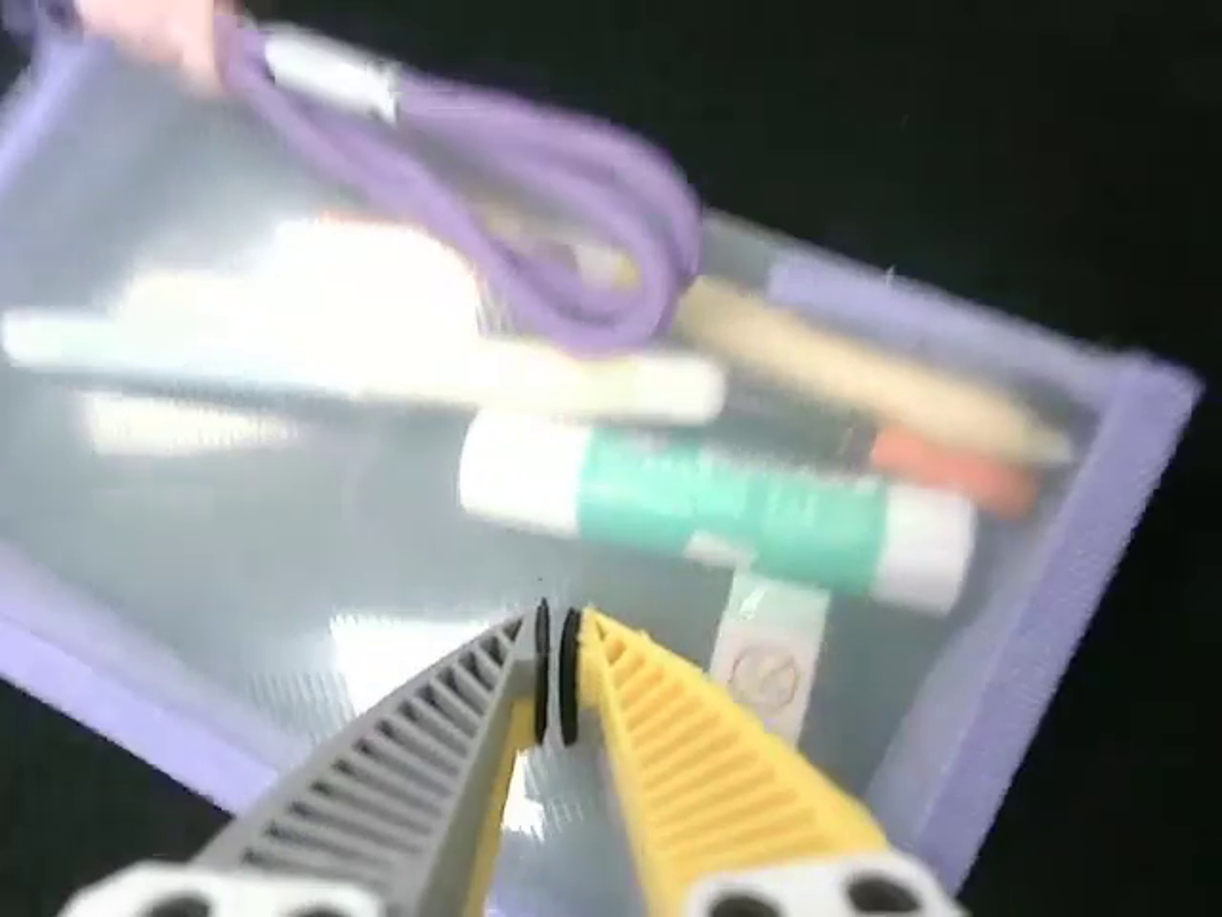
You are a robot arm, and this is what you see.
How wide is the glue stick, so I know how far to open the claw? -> Approximately 2.2 cm
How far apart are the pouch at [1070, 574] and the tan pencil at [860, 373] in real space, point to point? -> Approximately 5.0 cm
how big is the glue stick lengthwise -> Approximately 9.9 cm
